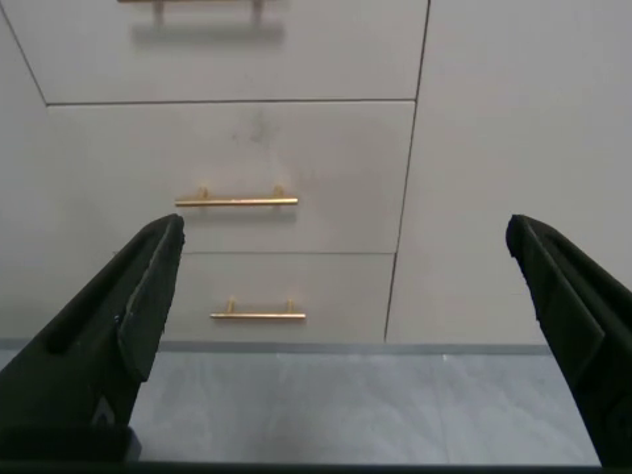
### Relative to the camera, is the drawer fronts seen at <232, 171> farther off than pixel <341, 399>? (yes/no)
No.

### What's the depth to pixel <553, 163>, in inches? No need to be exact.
Measured from the camera, pixel <553, 163> is 18 inches away.

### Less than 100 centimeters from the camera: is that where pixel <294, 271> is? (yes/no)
Yes.

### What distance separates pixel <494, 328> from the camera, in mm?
Pixel <494, 328> lies at roughly 655 millimeters from the camera.

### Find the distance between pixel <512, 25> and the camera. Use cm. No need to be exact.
Looking through the camera, pixel <512, 25> is about 37 centimeters away.

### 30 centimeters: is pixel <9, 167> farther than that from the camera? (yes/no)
Yes.

